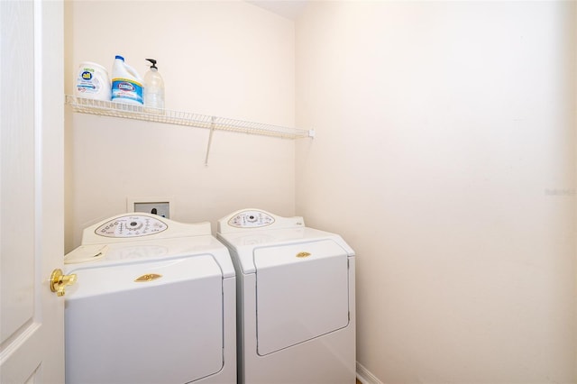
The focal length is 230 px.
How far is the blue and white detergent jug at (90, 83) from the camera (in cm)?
122.9
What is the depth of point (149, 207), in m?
1.670
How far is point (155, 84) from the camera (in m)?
1.496
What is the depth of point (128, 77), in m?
1.280
